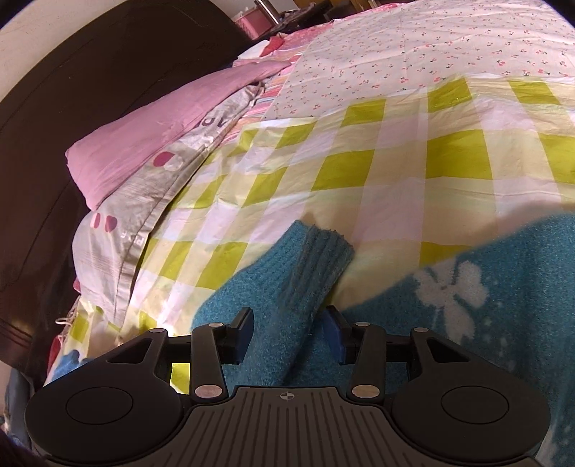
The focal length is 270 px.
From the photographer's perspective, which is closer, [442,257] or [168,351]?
[168,351]

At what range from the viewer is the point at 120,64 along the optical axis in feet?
1.98

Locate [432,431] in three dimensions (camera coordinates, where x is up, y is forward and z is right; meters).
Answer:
(-0.036, 0.038, 0.028)

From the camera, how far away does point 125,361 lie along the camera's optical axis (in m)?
0.07

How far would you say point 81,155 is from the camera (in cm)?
51.5

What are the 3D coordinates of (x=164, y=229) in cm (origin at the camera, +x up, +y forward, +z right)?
(3.2, 40.0, -19.8)

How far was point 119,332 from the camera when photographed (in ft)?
1.10

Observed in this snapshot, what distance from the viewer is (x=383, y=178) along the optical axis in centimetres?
21.2

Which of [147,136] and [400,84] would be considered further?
[147,136]

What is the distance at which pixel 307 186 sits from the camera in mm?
265

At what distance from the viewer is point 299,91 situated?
1.515ft

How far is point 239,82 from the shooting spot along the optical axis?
56.1 centimetres

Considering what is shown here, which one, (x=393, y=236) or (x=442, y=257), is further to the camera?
(x=393, y=236)

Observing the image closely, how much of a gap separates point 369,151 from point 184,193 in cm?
32.3

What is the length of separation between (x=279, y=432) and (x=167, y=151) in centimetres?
53.5

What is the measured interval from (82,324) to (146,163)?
1.228ft

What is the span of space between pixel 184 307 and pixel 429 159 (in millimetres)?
276

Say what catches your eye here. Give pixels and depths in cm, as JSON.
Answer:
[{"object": "sheet", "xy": [395, 162], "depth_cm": 21.5}, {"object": "sleeve", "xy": [298, 284], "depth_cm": 16.3}]
